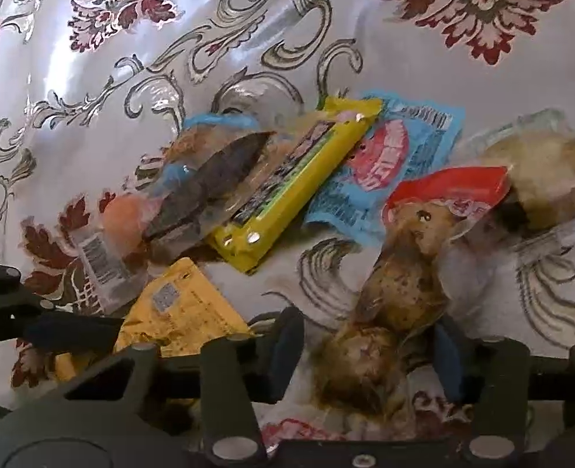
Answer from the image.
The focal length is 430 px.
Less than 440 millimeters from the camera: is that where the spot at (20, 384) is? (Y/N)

Y

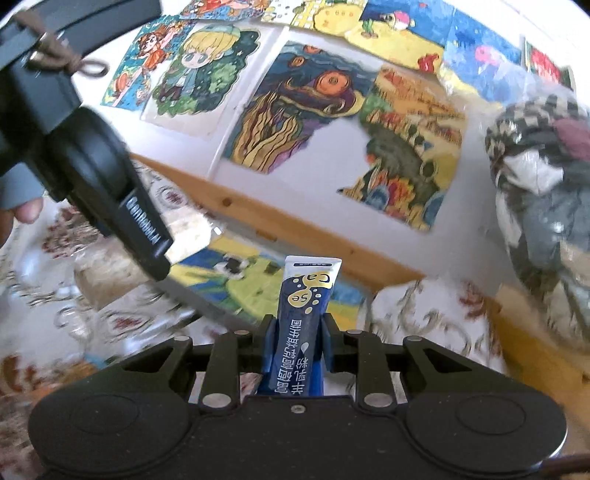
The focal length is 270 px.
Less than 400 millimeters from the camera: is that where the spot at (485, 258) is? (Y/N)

N

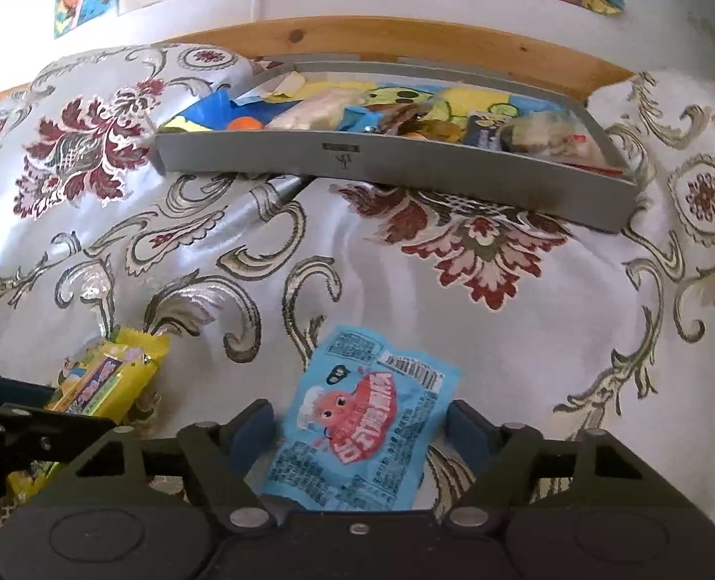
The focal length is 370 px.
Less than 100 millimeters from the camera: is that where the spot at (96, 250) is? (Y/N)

N

